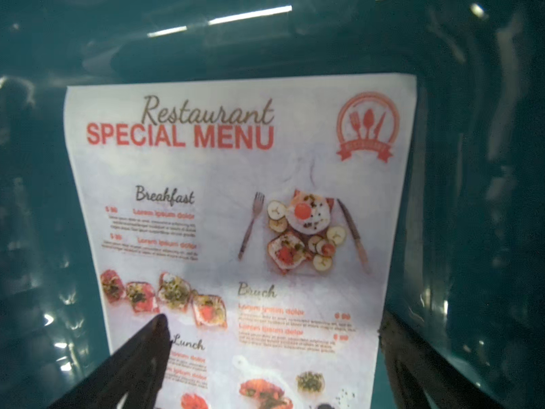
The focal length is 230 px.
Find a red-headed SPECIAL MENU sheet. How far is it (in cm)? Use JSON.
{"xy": [241, 182], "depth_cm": 9.1}
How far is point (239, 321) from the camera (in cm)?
10.3
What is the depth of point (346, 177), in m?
0.085
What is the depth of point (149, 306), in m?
0.111
